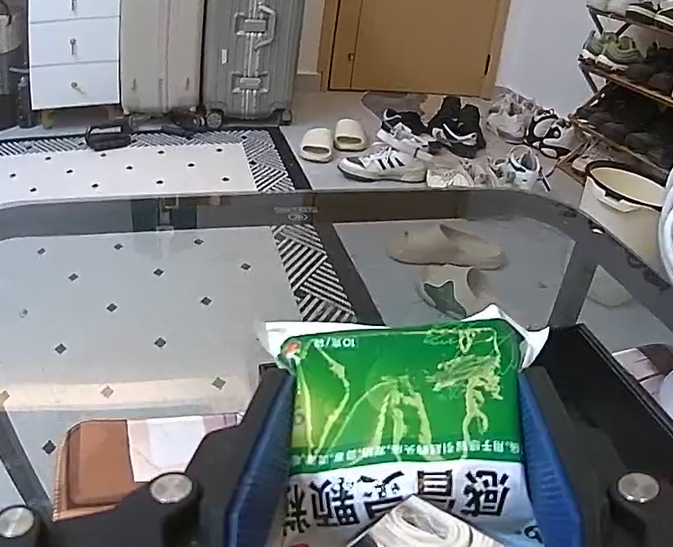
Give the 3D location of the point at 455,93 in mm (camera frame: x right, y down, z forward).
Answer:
(599, -926, 2693)

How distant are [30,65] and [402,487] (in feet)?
7.071

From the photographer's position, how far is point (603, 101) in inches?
69.60

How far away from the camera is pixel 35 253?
0.439 metres

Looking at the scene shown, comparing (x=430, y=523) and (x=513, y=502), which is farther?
(x=430, y=523)

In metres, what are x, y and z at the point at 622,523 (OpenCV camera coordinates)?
(0.042, 0.039, 0.070)

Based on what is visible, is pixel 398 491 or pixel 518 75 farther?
pixel 518 75

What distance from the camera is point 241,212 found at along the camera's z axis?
1.748ft

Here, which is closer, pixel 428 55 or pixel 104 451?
pixel 104 451

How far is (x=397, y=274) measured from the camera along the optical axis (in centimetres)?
48.9

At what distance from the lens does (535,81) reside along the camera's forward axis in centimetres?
238.8

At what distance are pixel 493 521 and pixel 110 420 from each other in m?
0.251

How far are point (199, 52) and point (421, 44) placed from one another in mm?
1180

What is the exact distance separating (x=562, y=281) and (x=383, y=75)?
225.5 cm

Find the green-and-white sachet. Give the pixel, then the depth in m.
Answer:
[411,433], 0.109 m

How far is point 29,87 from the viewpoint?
1739 mm

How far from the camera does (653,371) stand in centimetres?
36.5

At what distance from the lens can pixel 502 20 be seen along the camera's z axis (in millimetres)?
2505
